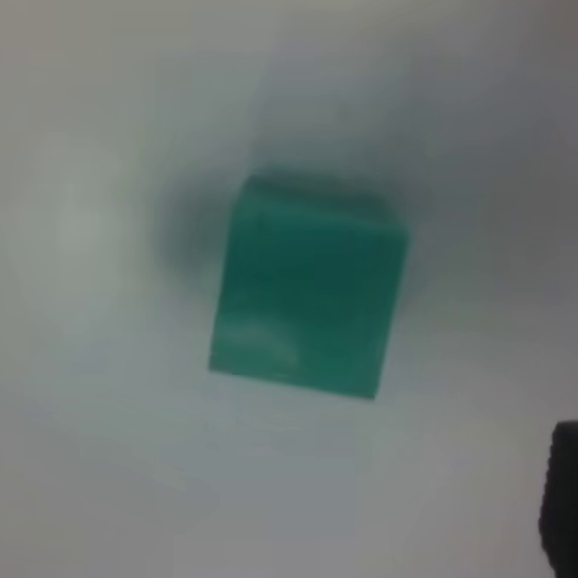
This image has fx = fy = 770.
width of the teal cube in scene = 3.8 cm
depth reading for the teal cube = 16.9 cm
